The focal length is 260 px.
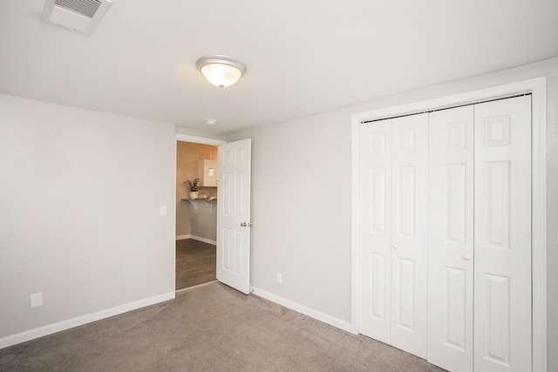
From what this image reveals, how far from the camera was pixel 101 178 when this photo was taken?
303 centimetres

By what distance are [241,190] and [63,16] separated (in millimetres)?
2701

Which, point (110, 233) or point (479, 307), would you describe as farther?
point (110, 233)

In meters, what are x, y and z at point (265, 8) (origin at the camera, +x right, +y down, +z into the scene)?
(-0.06, -0.85, 1.26)

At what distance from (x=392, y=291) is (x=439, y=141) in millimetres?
1418

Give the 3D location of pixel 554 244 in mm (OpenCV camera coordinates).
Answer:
(1816, 386, 1748)

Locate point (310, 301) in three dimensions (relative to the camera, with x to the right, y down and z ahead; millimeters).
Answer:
(371, 1353, 3090)

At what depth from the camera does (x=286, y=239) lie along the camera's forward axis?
11.1ft

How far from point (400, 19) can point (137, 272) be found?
363 cm

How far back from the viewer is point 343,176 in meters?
2.80

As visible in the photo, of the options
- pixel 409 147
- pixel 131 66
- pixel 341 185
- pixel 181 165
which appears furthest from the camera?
pixel 181 165

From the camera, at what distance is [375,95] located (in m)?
2.45

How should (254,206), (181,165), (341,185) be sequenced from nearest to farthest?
(341,185), (254,206), (181,165)

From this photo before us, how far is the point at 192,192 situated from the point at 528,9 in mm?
6915

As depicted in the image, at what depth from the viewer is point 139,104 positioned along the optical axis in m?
2.71

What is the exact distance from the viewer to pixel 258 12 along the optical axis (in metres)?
1.29

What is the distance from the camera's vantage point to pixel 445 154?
220 cm

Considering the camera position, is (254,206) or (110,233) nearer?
(110,233)

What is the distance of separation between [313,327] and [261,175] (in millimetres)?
1972

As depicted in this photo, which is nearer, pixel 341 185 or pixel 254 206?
pixel 341 185

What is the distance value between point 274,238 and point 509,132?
8.54 feet

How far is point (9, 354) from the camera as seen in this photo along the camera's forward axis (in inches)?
92.6

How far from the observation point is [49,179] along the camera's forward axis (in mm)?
2705
